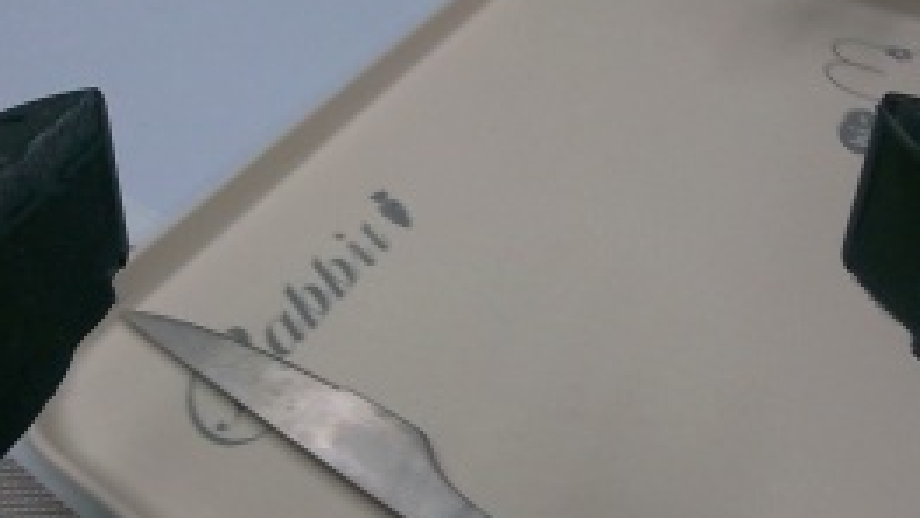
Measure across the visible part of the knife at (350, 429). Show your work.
Real size ~ 1.9 cm
Edges: (328, 463), (369, 402)
Size in pixels = sqrt((369 - 328)**2 + (463 - 402)**2) = 73 px
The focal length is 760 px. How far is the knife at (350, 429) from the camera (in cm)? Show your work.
Distance from the camera = focal length * real size / size in pixels = 760 * 1.9 / 73 = 19.8 cm
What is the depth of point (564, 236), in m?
0.26
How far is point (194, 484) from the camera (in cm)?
18.8
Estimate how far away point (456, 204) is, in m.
0.27
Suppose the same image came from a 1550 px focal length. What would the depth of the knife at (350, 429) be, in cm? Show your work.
Distance from the camera = focal length * real size / size in pixels = 1550 * 1.9 / 73 = 40.3 cm
